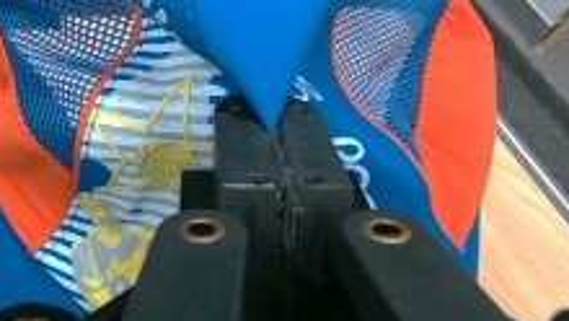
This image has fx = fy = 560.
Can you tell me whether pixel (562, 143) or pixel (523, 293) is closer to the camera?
pixel (523, 293)
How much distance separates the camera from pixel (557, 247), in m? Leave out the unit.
0.54
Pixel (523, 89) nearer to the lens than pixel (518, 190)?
No
